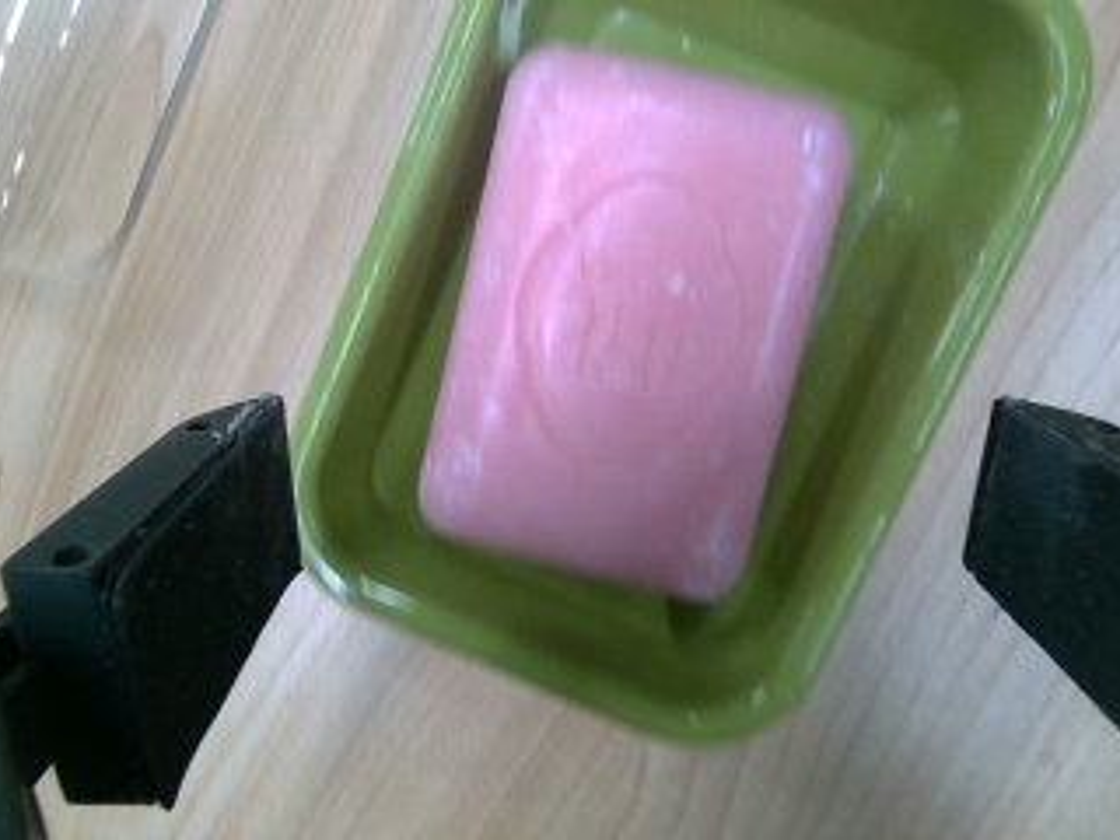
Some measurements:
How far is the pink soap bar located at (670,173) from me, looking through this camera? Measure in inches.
Around 4.1 in
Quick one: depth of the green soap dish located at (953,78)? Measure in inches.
Around 4.9 in
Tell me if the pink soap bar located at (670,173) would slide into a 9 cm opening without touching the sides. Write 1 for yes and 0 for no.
1
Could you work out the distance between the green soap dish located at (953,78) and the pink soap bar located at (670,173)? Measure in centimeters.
Around 5.9 cm
